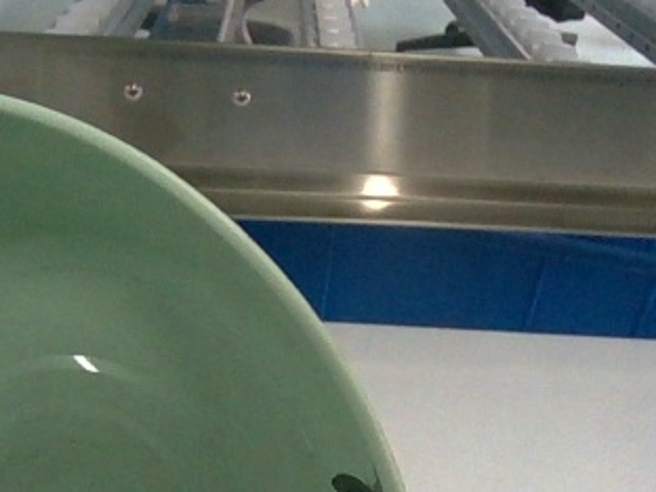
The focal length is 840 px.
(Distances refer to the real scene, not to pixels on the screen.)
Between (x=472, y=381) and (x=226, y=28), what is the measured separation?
26.4 centimetres

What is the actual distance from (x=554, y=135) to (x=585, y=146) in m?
0.021

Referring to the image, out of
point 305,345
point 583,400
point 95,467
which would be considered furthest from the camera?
point 583,400

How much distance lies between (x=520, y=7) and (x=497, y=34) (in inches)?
1.56

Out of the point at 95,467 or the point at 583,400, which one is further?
the point at 583,400

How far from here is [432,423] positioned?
0.498 m

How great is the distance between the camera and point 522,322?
0.812m

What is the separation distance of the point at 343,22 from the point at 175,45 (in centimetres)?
16.2

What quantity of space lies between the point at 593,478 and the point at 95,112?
0.345 metres

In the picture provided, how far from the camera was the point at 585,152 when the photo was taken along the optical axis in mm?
494

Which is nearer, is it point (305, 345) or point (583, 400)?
point (305, 345)

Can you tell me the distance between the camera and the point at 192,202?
0.240ft

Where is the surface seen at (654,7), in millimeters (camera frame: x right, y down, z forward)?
(294, -213, 785)

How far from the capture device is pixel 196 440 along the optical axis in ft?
0.388

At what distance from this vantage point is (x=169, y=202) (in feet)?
0.244

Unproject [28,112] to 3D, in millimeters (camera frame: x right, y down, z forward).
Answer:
(-26, -11, 74)

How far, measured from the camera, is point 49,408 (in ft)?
0.404

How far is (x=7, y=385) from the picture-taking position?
0.124 m

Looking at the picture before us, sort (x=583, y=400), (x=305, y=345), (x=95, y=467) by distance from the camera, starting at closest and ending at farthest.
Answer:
(x=305, y=345) < (x=95, y=467) < (x=583, y=400)

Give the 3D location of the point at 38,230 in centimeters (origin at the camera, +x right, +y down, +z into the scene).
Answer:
(-3.6, -0.2, 10.6)

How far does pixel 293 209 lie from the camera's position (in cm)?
50.2
